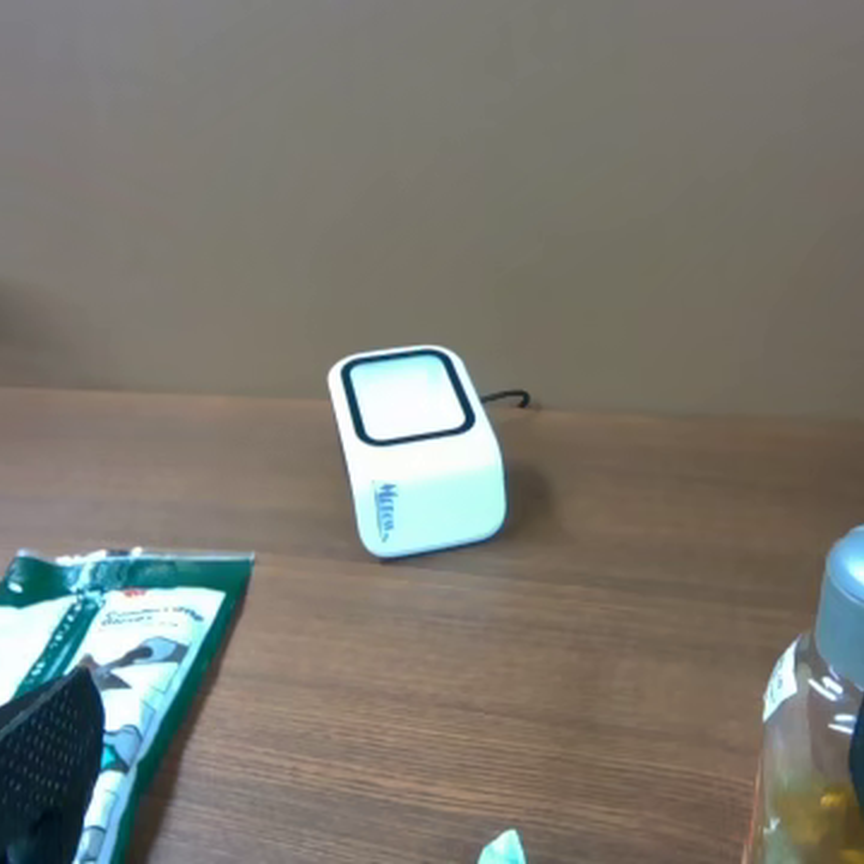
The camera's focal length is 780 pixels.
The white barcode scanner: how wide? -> 3.3 inches
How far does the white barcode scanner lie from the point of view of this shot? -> 17.6 inches
